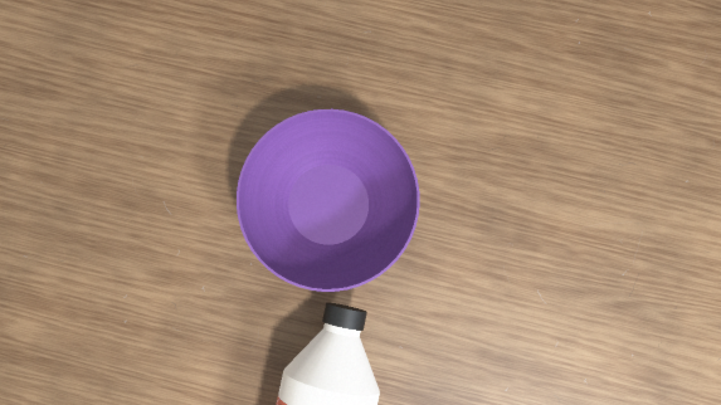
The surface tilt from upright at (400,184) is 31 deg.
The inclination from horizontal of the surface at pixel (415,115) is 0 deg.
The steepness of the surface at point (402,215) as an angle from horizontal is 60 deg.
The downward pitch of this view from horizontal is 84 deg.
